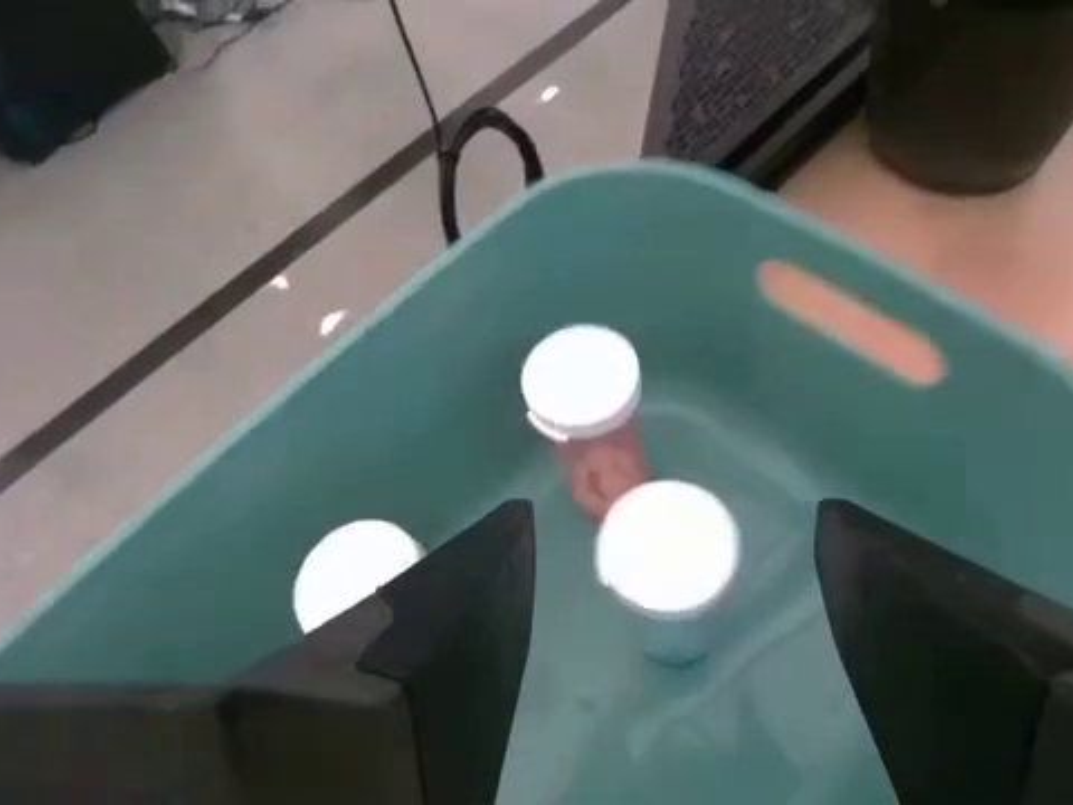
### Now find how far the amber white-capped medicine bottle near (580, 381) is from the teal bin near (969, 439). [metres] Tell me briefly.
roughly 0.084 m

